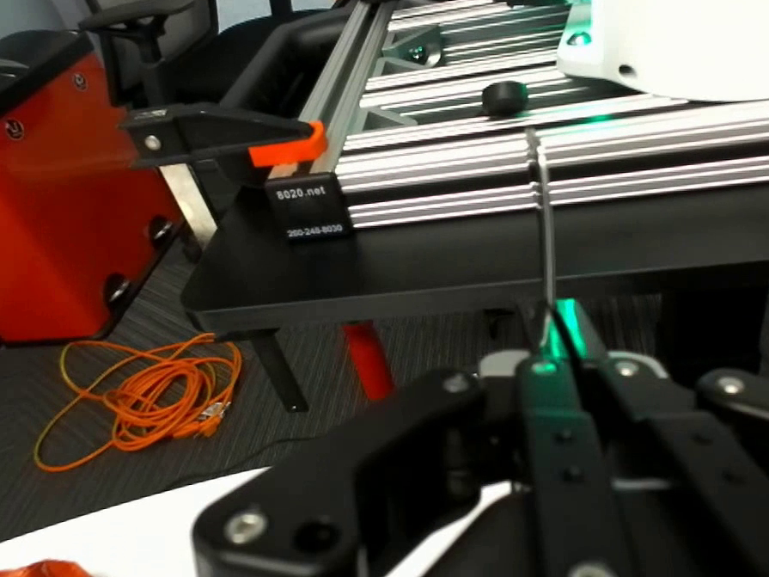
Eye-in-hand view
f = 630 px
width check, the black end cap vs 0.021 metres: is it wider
yes
